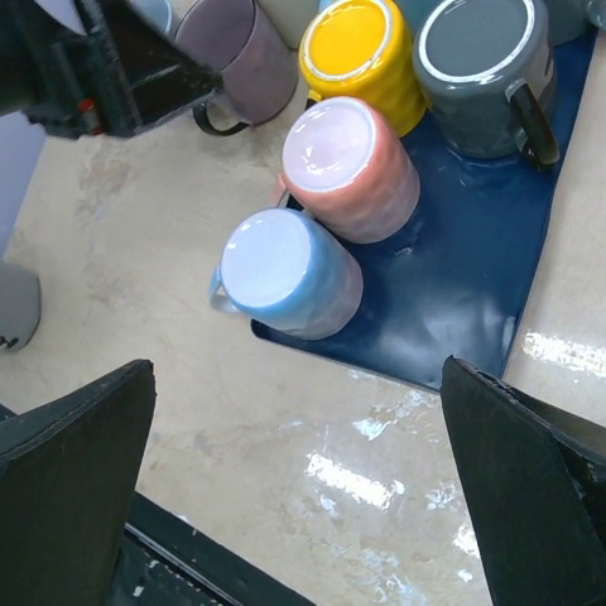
Would you mind estimating how wide the light blue mug at (285, 274) is in metres? Just the number.
Answer: 0.113
From the image, estimate how long the pink mug at (347, 169) really is. Give it in metres. Just the number.
Answer: 0.114
Compared to 0.06 m, is the pink mug at (347, 169) wider? Write 1 for yes and 0 for no.
Answer: 1
So which is further, the dark blue tray at (448, 280) or the dark grey mug at (482, 51)?
Answer: dark blue tray
